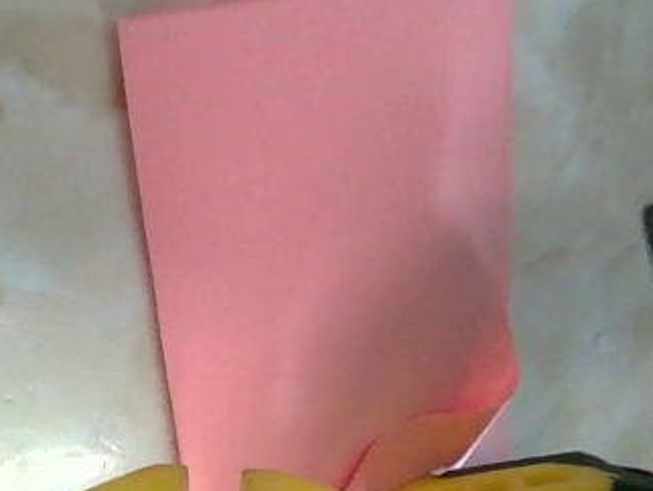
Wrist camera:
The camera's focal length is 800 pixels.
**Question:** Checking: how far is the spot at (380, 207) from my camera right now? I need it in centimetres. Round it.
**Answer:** The depth is 16 centimetres.

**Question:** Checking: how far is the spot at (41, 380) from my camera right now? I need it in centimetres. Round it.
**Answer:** The depth is 12 centimetres.

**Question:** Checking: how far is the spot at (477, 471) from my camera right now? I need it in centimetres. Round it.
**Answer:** The depth is 20 centimetres.

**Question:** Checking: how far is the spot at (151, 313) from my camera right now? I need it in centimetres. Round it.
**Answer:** The depth is 13 centimetres.

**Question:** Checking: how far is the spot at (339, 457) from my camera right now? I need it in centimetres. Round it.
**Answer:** The depth is 17 centimetres.

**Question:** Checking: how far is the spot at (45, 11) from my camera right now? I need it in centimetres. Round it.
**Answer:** The depth is 11 centimetres.

